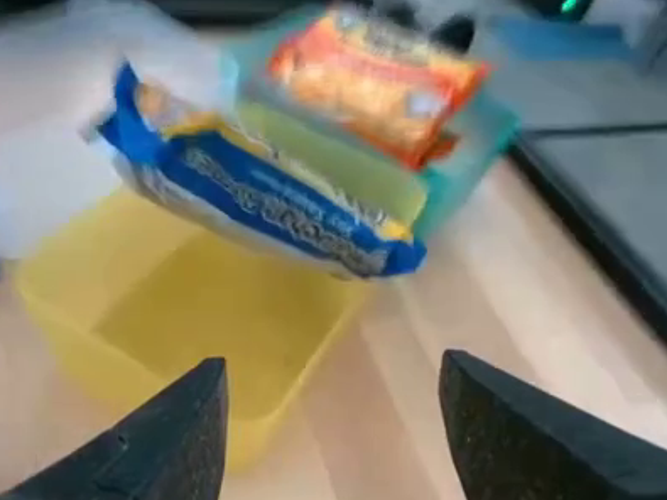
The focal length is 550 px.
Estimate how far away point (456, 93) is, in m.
0.352
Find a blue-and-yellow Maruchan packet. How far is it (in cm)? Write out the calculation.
Location: (195, 164)
Edge pixels: (233, 236), (278, 153)
Size in pixels = √((278 − 233)² + (236 − 153)²) = 94 px
Real size ≈ 3.7 cm
Distance = focal length × real size / size in pixels = 550 × 3.7 / 94 = 21.6 cm
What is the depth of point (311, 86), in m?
0.345
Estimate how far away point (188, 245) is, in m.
0.333
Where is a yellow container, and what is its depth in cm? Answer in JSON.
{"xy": [152, 296], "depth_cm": 30.7}
